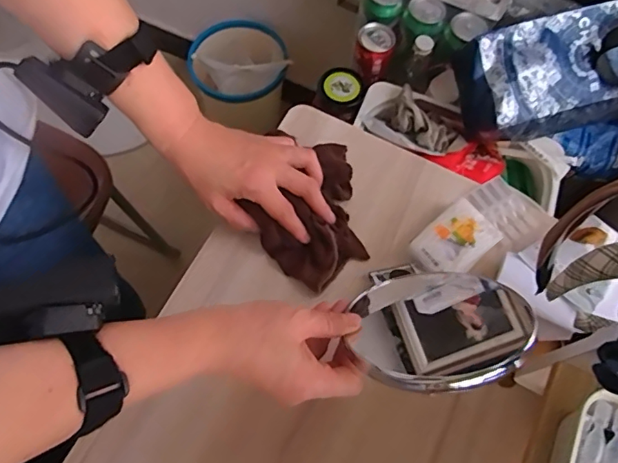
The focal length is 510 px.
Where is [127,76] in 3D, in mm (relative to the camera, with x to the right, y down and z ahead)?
(-138, -119, 394)

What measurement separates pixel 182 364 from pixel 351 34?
0.87 metres

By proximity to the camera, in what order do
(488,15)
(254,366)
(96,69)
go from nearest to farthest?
(254,366), (96,69), (488,15)

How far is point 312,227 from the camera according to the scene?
486 mm

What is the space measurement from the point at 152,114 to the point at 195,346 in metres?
0.20

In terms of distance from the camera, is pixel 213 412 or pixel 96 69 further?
pixel 213 412

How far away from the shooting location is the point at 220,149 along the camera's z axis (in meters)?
0.43

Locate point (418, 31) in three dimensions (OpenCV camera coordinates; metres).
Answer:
(0.160, -0.293, 0.738)

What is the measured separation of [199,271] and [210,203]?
0.254ft

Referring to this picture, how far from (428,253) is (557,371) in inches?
5.93

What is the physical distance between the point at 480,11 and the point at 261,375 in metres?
0.63

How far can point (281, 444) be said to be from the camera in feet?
1.40

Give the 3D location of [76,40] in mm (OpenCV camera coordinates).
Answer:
(-169, -139, 376)

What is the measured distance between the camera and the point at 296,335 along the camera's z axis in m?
0.36

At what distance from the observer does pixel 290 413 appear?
434 millimetres

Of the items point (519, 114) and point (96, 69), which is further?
point (519, 114)

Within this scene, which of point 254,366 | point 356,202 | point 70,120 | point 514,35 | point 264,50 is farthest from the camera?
point 264,50

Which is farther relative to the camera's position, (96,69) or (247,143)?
(247,143)

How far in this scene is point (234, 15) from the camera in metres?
1.17

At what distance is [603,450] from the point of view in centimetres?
31.8

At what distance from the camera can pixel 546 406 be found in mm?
374

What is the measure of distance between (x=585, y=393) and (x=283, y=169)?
29.5cm

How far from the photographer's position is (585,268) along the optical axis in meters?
0.33
